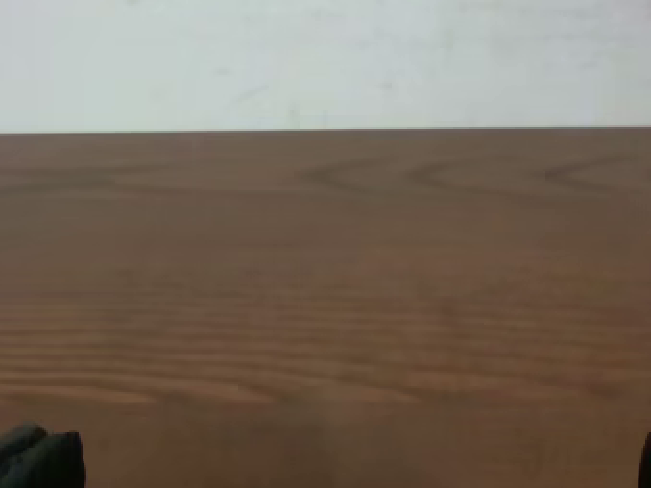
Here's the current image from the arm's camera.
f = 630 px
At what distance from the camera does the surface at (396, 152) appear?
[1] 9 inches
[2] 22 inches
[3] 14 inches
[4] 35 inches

2

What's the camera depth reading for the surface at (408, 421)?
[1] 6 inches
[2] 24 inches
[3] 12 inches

3

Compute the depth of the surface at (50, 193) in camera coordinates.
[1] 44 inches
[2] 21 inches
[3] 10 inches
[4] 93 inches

2

